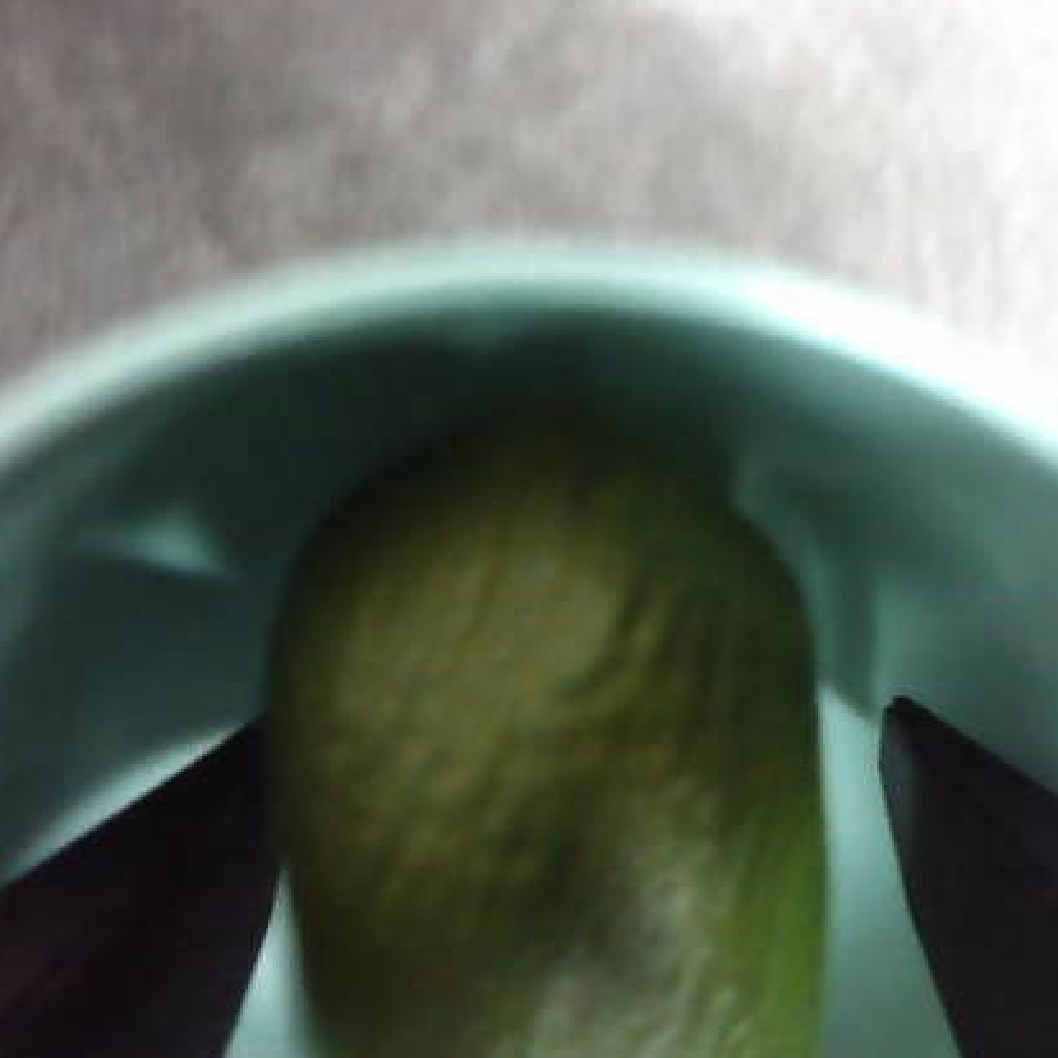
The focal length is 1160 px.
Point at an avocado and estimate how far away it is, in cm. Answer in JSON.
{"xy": [550, 739], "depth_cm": 8.7}
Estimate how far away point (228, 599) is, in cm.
12.4
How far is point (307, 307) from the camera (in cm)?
11.5
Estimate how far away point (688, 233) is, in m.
0.129
